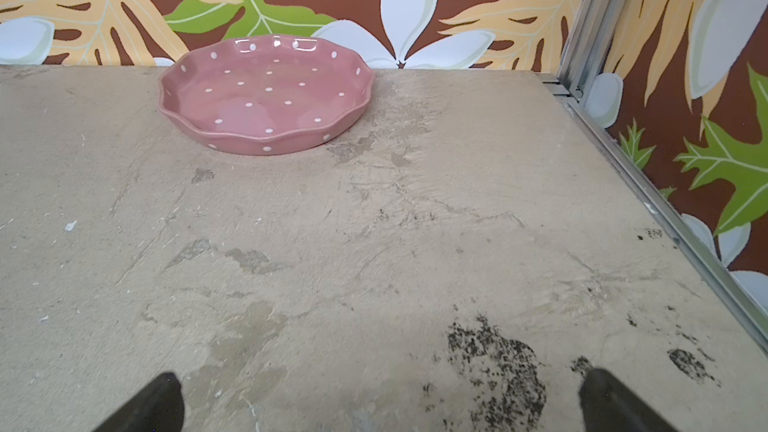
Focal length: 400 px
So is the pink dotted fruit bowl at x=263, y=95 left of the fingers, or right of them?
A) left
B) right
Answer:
A)
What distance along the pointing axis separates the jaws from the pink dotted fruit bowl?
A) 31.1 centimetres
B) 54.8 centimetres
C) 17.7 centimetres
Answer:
A)
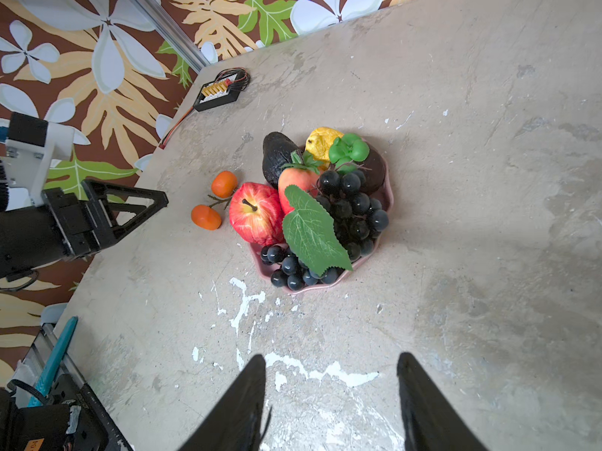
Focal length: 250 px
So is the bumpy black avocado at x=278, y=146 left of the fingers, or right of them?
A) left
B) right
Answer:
A)
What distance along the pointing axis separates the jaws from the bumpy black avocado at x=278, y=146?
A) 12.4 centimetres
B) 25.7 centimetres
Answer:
B)
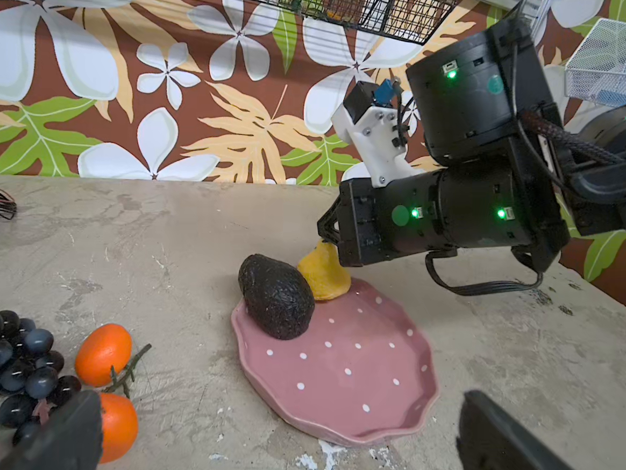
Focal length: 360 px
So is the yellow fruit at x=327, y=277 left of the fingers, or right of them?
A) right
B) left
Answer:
A)
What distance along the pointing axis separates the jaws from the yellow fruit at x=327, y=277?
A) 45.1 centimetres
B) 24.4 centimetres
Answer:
B)
